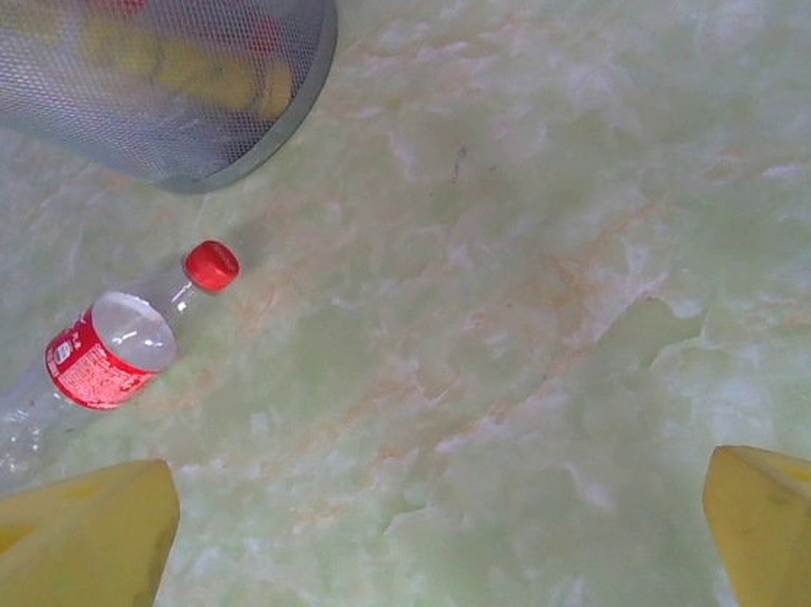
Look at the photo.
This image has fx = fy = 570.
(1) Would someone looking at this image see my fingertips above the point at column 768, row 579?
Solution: yes
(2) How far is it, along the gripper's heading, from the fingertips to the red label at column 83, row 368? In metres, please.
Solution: 0.212m
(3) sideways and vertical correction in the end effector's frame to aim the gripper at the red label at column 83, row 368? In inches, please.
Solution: left 8.3in / down 5.1in
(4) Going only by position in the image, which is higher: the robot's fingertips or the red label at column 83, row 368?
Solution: the red label at column 83, row 368
